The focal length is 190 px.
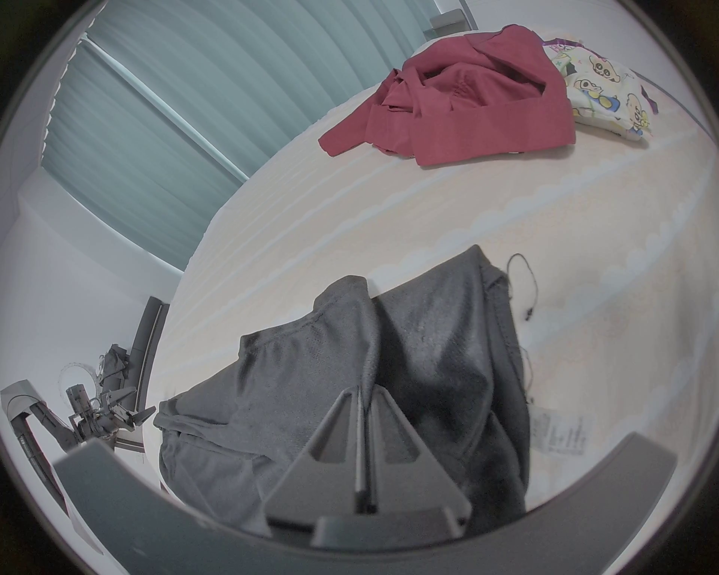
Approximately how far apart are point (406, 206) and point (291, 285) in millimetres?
141

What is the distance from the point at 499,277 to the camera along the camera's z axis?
0.093 m

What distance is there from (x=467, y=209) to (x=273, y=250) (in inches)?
9.88

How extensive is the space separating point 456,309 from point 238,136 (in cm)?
164.3

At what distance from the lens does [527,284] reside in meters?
0.089

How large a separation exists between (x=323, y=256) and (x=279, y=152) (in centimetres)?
102.4

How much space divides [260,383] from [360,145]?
14.76 inches

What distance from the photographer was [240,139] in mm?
1011

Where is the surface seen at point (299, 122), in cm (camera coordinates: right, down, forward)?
(-39.6, -109.4, 101.2)

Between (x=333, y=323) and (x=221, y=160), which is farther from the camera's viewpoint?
(x=221, y=160)

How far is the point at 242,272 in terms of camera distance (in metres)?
0.303

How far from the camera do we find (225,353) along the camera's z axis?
223 millimetres

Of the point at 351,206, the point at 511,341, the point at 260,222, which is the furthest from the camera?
the point at 260,222

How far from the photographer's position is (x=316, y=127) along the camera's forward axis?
0.658 meters

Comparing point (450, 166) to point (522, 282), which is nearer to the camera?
point (522, 282)

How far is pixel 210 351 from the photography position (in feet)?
0.827

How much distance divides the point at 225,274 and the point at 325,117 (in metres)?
0.843

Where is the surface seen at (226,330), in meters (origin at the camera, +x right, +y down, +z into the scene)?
(-0.195, 0.063, 0.248)

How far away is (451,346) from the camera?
0.086 m

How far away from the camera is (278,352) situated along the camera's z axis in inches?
6.10

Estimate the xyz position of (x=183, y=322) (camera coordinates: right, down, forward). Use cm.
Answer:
(-51.0, 9.9, 43.7)

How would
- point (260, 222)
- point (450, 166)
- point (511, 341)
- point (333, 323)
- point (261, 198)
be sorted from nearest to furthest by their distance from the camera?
point (511, 341), point (333, 323), point (450, 166), point (260, 222), point (261, 198)

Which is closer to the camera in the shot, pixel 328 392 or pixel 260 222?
pixel 328 392
